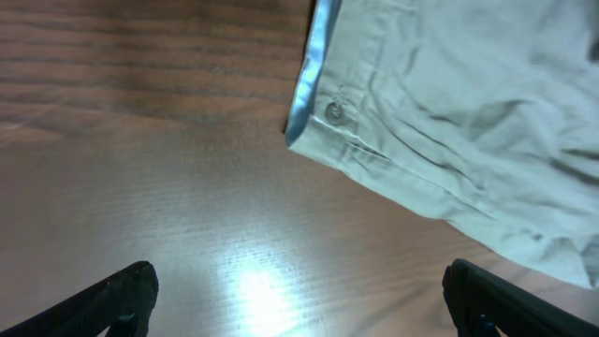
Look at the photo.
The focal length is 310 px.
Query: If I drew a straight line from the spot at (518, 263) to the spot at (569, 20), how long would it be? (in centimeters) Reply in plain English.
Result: Around 26.1 centimetres, point to point.
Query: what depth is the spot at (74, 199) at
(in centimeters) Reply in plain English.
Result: Depth: 19.6 centimetres.
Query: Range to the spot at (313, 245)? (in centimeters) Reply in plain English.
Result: Looks like 25.7 centimetres.
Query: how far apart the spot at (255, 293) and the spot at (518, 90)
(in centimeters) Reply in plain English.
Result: Somewhere around 31.2 centimetres.
